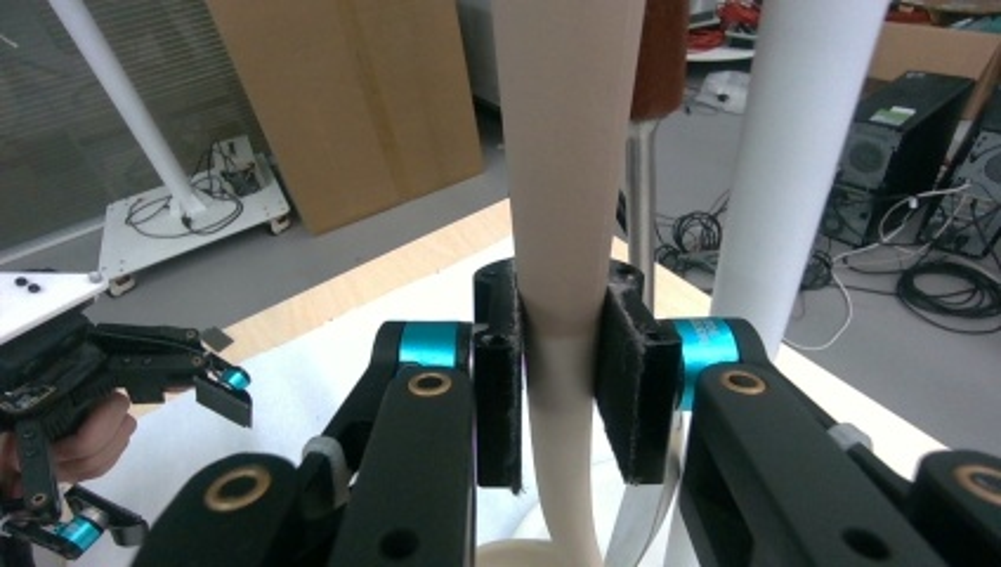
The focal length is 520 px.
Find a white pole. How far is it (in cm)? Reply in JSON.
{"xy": [818, 36], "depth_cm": 8.6}
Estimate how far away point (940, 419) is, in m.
1.055
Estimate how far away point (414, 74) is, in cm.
176.1
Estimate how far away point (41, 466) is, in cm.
24.6
